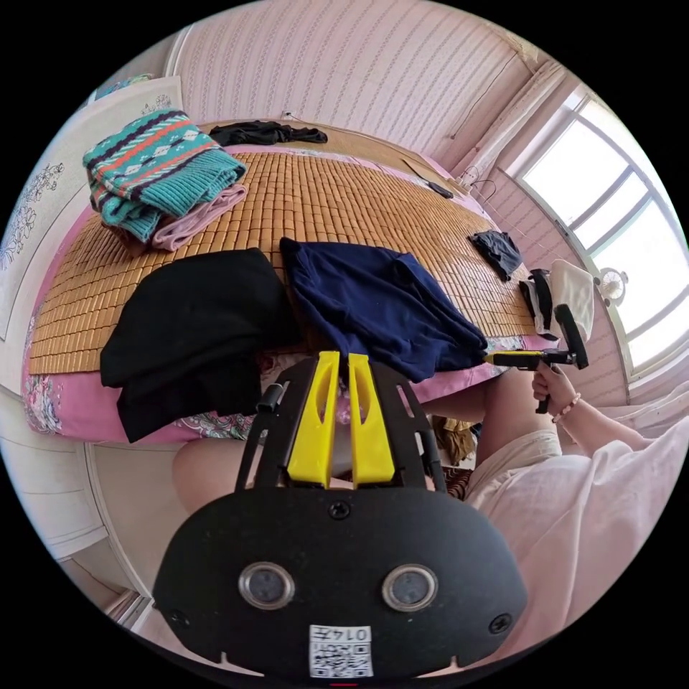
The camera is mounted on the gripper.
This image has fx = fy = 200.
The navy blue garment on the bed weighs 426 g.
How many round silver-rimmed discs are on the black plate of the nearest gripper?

There are two round silver-rimmed discs.

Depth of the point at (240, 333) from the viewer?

26.5cm

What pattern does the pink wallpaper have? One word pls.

Striped

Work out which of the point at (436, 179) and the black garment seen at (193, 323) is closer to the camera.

the black garment seen at (193, 323)

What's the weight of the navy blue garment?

426 g

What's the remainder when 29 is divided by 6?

The remainder is 5.

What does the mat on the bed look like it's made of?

It looks like it's made of small bamboo or wood tiles.

